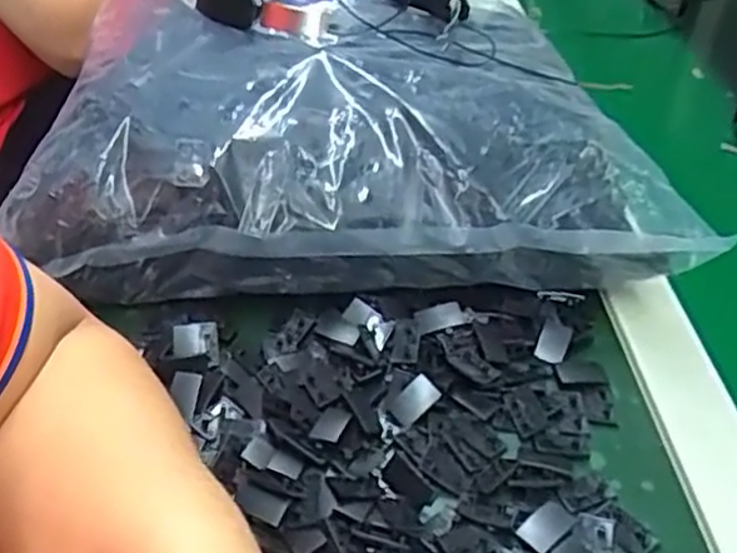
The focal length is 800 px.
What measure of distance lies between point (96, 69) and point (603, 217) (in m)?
0.314

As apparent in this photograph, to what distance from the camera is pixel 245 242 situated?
43.7 cm

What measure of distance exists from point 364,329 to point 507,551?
0.134 meters

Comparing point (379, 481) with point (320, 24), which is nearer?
point (379, 481)

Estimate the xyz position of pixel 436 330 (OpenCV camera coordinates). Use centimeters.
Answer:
(3.6, 2.9, 45.4)

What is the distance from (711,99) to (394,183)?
420mm

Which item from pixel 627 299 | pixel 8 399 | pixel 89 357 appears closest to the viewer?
pixel 8 399

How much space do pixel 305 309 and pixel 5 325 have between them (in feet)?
0.727

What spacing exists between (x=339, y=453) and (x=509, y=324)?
13.0 centimetres

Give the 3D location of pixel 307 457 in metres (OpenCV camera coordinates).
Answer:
(-0.030, 0.087, 0.393)

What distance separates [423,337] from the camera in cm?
45.4

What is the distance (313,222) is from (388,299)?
6.6 cm

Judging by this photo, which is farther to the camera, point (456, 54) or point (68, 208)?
point (456, 54)

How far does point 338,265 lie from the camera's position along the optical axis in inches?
17.75

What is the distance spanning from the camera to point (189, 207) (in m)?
0.432

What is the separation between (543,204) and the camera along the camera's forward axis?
17.92 inches

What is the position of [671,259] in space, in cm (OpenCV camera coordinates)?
(16.5, -1.1, 46.9)

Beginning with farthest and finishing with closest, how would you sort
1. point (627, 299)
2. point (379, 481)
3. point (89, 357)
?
point (627, 299), point (379, 481), point (89, 357)

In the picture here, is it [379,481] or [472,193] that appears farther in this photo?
[472,193]

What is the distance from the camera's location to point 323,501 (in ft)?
1.233

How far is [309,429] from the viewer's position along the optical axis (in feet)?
1.321

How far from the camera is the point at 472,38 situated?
0.503 meters

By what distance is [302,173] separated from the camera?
0.433 m
